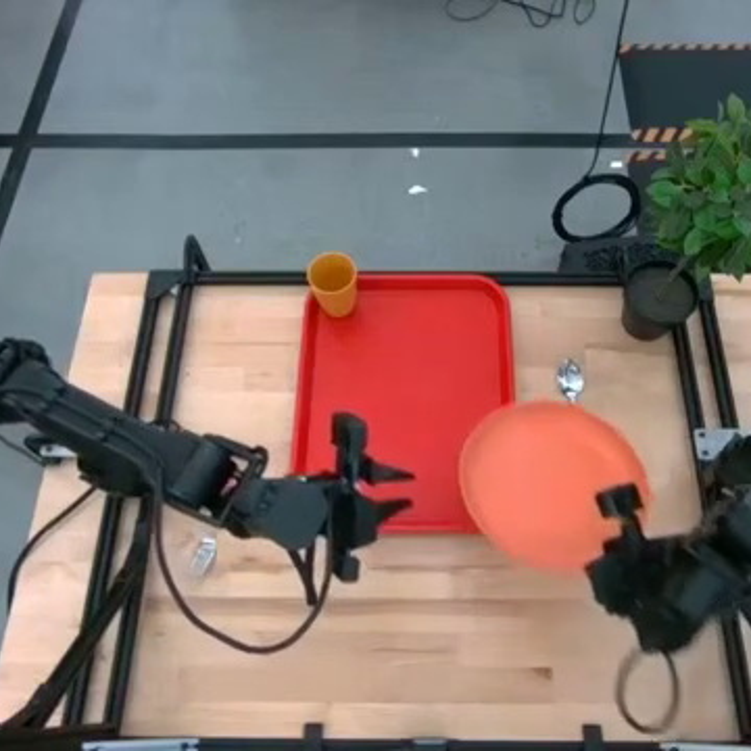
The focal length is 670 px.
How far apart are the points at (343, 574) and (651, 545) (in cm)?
32.6
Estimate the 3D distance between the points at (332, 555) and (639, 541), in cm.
32.8
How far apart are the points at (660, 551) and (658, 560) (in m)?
0.010
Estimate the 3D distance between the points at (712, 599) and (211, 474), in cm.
47.5
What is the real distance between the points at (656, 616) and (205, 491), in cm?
43.2
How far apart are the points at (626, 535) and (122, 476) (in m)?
0.662
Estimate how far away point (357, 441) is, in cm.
68.4
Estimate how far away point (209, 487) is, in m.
0.633
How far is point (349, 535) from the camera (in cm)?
65.3
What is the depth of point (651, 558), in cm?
68.2
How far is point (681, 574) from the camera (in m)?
0.607
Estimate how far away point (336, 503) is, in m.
0.660
